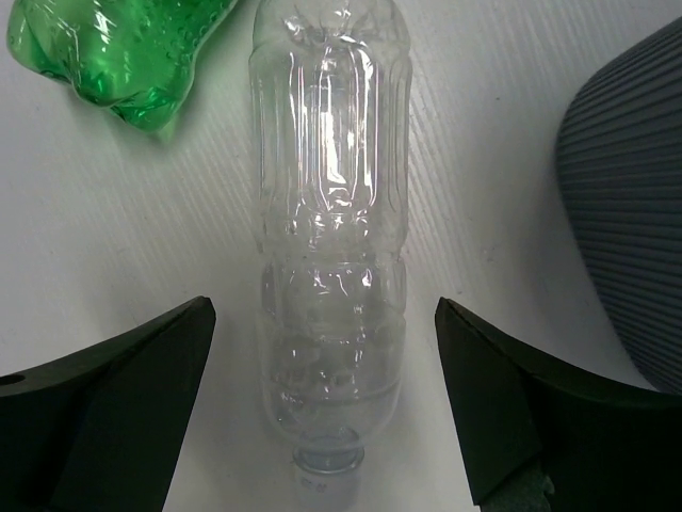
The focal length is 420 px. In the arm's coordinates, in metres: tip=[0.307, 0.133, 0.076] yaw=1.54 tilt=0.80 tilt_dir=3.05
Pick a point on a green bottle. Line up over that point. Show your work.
Green bottle: pixel (124, 53)
Going straight down, the gripper lands at: (321, 289)
Offset right in the picture ≈ -0.073 m
Offset up in the picture ≈ 0.092 m
Picture right, in the arm's axes = (cos(yaw), sin(yaw)) = (cos(1.54), sin(1.54)) = (0.031, 1.000)
Picture up, in the arm's axes = (-sin(yaw), cos(yaw)) = (-1.000, 0.031)
Move = offset right × picture right + offset up × picture up = -0.073 × (0.031, 1.000) + 0.092 × (-1.000, 0.031) = (-0.094, -0.070) m
Target = tip + move = (0.307, 0.133) + (-0.094, -0.070) = (0.213, 0.063) m
Length of the move = √((-0.094)² + (-0.070)²) = 0.117 m
Lined up before moving (within 0.02 m)? 0.117 ≥ 0.02, so no
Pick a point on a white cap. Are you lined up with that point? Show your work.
White cap: pixel (327, 488)
Going straight down, the gripper lands at: (321, 289)
Offset right in the picture ≈ 0.004 m
Offset up in the picture ≈ -0.111 m
Picture right, in the arm's axes = (cos(yaw), sin(yaw)) = (cos(1.54), sin(1.54)) = (0.031, 1.000)
Picture up, in the arm's axes = (-sin(yaw), cos(yaw)) = (-1.000, 0.031)
Move = offset right × picture right + offset up × picture up = 0.004 × (0.031, 1.000) + (-0.111) × (-1.000, 0.031) = (0.111, 0.001) m
Target = tip + move = (0.307, 0.133) + (0.111, 0.001) = (0.418, 0.134) m
Length of the move = √(0.111² + 0.001²) = 0.111 m
Lined up (within 0.02 m)? 0.111 ≥ 0.02, so no
